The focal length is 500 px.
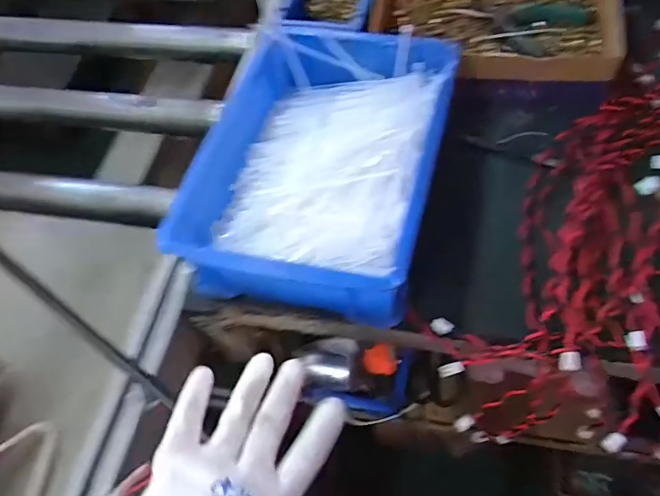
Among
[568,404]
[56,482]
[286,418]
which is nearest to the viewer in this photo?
[286,418]

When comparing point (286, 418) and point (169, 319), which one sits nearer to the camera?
point (286, 418)

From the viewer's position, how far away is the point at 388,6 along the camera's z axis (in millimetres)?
629

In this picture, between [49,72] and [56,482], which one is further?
[49,72]

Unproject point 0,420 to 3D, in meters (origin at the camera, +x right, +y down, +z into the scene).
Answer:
(-0.289, 0.152, 0.449)

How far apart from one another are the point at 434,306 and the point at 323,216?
136 millimetres

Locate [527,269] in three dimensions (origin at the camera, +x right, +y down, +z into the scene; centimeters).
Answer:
(17.8, 1.9, 44.9)

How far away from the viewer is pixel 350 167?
0.50 metres

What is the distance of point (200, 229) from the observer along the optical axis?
0.46 meters

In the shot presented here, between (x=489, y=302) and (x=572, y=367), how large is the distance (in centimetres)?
8.8

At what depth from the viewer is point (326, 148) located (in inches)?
20.45

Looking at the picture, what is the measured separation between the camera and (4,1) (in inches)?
67.58

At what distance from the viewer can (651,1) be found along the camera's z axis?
1.988ft

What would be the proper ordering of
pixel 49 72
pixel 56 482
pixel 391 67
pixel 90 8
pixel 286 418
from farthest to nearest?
pixel 49 72, pixel 90 8, pixel 391 67, pixel 56 482, pixel 286 418

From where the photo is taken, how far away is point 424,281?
0.50 metres

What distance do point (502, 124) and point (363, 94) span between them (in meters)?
0.16

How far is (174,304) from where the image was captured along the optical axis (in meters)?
0.49

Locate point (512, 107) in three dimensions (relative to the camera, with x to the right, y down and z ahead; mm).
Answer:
(198, -152, 545)

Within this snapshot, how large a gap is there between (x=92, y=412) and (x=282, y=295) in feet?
0.64

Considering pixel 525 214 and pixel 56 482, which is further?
pixel 525 214

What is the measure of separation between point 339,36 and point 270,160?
0.509 feet

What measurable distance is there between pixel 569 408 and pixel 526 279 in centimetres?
13.8

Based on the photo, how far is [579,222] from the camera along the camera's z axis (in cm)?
45.6
